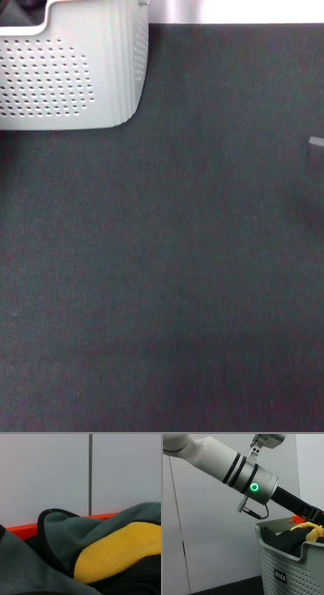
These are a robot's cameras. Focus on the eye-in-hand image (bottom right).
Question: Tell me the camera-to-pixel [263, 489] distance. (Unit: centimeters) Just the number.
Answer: 45.4

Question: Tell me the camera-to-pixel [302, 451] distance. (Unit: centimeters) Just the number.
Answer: 84.6

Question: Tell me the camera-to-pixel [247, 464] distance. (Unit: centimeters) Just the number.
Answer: 45.0

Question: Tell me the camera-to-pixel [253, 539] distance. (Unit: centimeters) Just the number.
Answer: 82.8

